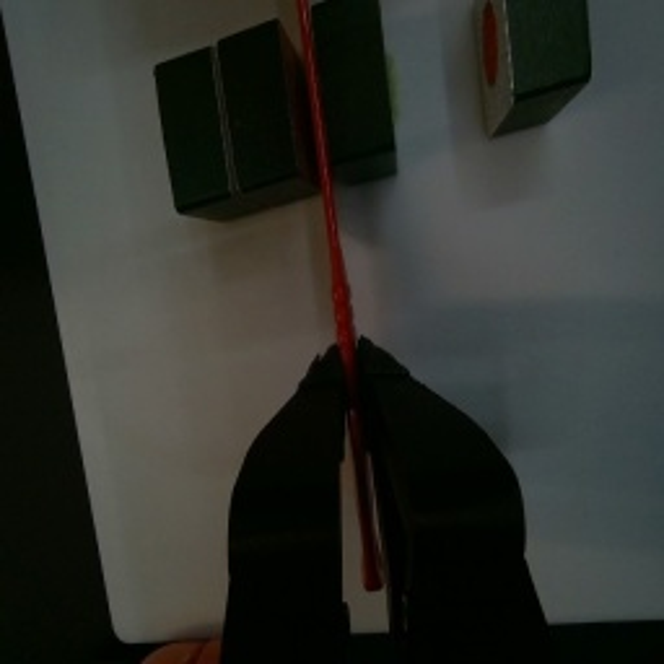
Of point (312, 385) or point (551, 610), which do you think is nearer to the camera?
point (312, 385)

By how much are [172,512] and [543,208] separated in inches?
7.47

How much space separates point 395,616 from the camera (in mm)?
104

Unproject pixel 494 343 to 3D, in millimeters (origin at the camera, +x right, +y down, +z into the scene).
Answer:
(63, 3, 159)

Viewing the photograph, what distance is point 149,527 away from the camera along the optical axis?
0.196m

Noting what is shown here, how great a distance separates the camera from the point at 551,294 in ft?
0.505

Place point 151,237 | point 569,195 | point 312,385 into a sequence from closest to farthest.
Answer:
point 312,385 → point 569,195 → point 151,237

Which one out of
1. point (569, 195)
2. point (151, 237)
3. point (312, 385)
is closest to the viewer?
point (312, 385)

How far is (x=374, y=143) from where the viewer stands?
0.120 metres

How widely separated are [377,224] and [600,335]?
0.297ft

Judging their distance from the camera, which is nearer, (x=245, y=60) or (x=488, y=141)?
(x=245, y=60)

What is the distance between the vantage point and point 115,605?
204mm

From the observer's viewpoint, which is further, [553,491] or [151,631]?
[151,631]

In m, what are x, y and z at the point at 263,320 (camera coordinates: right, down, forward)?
(-0.031, -0.004, 0.175)

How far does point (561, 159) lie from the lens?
149 mm

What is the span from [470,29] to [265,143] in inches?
3.36

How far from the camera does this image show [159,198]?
17.8 cm

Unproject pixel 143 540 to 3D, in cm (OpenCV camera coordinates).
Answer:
(-9.4, 7.7, 19.8)

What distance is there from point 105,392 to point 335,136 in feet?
0.482

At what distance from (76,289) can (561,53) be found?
0.673 ft

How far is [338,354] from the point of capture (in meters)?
0.131

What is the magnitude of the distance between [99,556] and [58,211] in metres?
0.129

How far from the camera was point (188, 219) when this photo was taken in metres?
0.176
